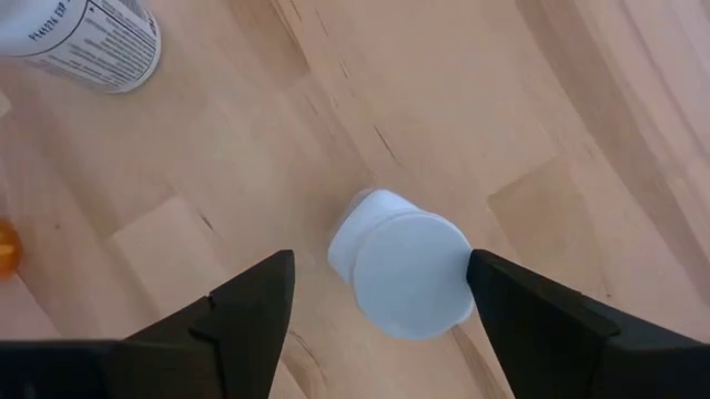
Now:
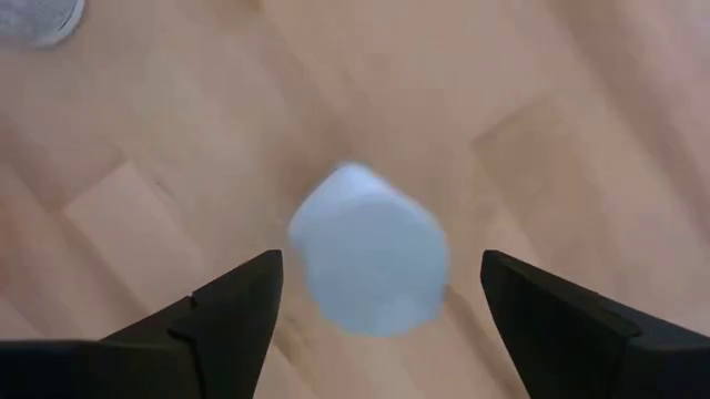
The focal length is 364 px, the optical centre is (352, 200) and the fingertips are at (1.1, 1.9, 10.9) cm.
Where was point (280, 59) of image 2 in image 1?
[321, 112]
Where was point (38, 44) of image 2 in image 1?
[113, 93]
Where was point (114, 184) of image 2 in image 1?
[162, 214]
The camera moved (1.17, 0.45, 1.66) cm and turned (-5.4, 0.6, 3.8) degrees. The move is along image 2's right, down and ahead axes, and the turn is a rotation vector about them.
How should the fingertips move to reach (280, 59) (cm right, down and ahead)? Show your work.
In image 1: (321, 112)
Lens distortion: small
Corrected for the turn = (321, 112) rotated by (5.4, -0.6, -3.8) degrees = (309, 77)
Shift in x = 309 − 280 = 29 px
Pixels from centre = 309 − 352 = -43 px
Depth = (focal length × move right − pixels from centre × move ahead) ÷ shift = (364 × 1.17 − (-43) × 1.66) ÷ 29 = (425.88 − (-71.38)) ÷ 29 = 497.26 ÷ 29 = 17.1 cm
Right of the camera = (x − centre x) × depth ÷ focal length = (280 − 352) × 17.1 ÷ 364 = -3.4 cm
Down from the camera = (y − centre y) × depth ÷ focal length = (59 − 200) × 17.1 ÷ 364 = -6.6 cm
From the fingertips = (right, down, depth) − fingertips = (-3.4, -6.6, 17.1) − (1.1, 1.9, 10.9) = (-4.5, -8.5, 6.2) cm
If I closed now, would that point be between the fingertips? no
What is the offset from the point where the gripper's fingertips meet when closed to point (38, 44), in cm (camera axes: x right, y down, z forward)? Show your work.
In image 1: (113, 93)
Lens distortion: small
Corrected for the turn = (113, 93) rotated by (5.4, -0.6, -3.8) degrees = (92, 71)
Shift in x = 92 − 38 = 54 px
Pixels from centre = 92 − 352 = -260 px
Depth = (focal length × move right − pixels from centre × move ahead) ÷ shift = (364 × 1.17 − (-260) × 1.66) ÷ 54 = (425.88 − (-431.6)) ÷ 54 = 857.48 ÷ 54 = 15.9 cm
Right of the camera ≈ -13.9 cm
Down from the camera ≈ -6.9 cm
From the fingertips = (right, down, depth) − fingertips = (-13.9, -6.9, 15.9) − (1.1, 1.9, 10.9) = (-15.0, -8.8, 5.0) cm
If I closed now, would that point be between the fingertips? no
